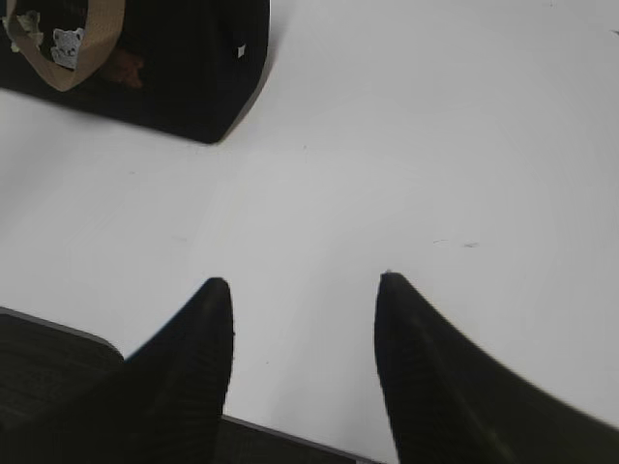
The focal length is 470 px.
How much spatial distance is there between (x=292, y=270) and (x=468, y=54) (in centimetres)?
36.6

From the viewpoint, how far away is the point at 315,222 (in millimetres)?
416

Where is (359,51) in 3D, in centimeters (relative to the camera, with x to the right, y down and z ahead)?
(5.7, -19.3, 56.5)

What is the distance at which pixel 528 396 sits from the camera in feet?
0.230

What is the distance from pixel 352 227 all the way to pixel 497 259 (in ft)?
0.412

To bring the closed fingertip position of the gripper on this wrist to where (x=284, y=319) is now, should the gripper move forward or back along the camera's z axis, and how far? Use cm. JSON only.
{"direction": "forward", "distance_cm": 24.0}

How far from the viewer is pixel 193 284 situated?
37.3cm

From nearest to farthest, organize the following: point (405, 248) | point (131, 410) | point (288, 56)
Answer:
1. point (131, 410)
2. point (405, 248)
3. point (288, 56)

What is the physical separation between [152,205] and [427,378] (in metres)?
0.372

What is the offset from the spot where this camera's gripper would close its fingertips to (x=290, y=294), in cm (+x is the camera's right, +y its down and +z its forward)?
(-1.5, 3.8, 25.3)

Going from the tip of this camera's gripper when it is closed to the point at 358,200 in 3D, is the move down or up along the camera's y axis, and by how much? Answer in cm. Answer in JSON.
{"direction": "up", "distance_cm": 3.8}

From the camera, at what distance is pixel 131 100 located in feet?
1.478

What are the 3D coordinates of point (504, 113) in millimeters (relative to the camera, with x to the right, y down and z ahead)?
(209, -109, 517)

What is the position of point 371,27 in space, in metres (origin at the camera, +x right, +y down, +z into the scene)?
(0.075, -0.233, 0.595)

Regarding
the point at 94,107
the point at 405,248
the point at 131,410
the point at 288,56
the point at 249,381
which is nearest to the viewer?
the point at 131,410

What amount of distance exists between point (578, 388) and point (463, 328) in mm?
87

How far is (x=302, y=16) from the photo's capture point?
599 millimetres

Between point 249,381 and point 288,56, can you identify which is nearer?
point 249,381

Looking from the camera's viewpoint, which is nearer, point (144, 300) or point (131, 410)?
point (131, 410)

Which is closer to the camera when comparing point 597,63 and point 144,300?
point 144,300

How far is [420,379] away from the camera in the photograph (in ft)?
0.281

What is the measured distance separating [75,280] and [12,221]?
0.085 meters

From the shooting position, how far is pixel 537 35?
23.95 inches

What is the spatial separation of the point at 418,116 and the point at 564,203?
0.542 ft

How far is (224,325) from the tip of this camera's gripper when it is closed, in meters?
0.023

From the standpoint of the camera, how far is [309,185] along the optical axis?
440 millimetres

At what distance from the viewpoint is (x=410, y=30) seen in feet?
1.960
